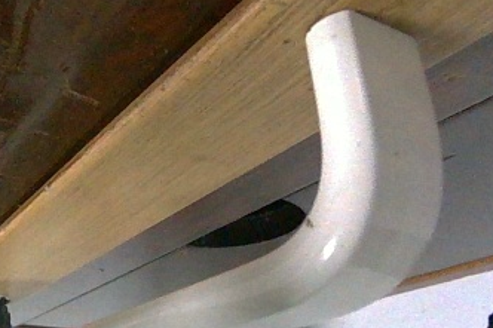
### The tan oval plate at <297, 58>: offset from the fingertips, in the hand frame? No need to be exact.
Right by 1 cm; up by 5 cm; back by 1 cm

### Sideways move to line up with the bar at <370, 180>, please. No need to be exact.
Right by 1 cm

